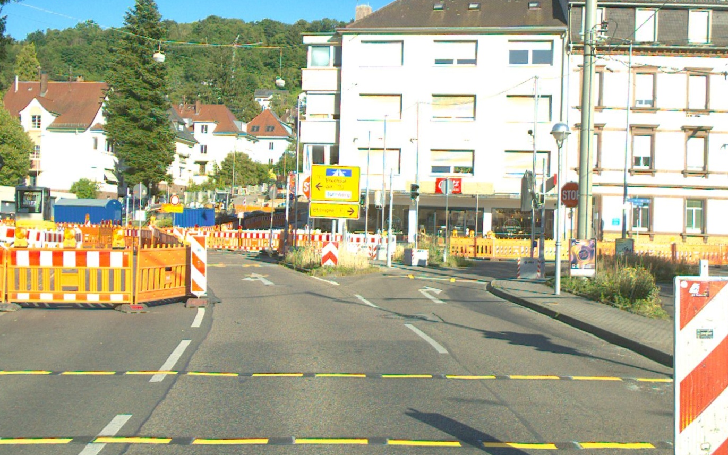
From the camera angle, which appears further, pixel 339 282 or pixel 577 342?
pixel 339 282

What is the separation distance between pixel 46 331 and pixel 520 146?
38639 millimetres

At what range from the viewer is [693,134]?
47.7m

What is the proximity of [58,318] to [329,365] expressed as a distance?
20.7 feet

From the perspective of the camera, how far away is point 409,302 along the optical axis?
17.8 m

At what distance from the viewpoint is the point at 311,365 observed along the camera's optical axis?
9.48 meters

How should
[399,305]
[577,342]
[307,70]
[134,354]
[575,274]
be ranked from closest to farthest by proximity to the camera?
[134,354]
[577,342]
[399,305]
[575,274]
[307,70]

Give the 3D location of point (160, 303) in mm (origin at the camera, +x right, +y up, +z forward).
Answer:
(-3993, -1413, 16796)

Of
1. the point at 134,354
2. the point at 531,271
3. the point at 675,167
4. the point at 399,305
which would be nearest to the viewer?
the point at 134,354

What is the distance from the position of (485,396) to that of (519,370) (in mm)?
1668

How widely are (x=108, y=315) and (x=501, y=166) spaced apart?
3604 centimetres

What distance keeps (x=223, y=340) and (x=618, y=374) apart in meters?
5.04

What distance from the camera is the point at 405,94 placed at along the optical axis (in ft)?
162

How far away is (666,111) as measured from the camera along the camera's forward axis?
1880 inches

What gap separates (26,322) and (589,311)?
956 cm

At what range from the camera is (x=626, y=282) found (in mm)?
17571

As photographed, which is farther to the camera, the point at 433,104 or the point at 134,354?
the point at 433,104

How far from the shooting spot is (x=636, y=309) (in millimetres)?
15621

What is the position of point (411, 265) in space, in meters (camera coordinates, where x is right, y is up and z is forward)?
(1.78, -1.36, 31.89)

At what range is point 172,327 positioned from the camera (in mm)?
12728

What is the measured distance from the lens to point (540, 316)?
50.8 feet

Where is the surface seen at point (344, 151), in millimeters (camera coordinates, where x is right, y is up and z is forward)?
(-1131, 4207, 49783)

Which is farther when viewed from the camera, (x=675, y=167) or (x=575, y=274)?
(x=675, y=167)
